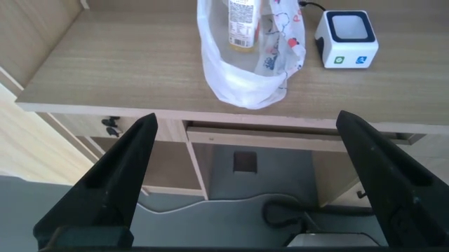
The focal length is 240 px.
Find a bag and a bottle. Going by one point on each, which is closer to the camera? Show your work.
Bag: at (247, 76), depth: about 34.7 cm
Bottle: at (239, 31), depth: about 46.8 cm
Depths: 34.7 < 46.8
Closer: bag
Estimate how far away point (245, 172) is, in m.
1.108
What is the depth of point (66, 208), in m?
0.073
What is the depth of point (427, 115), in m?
0.410
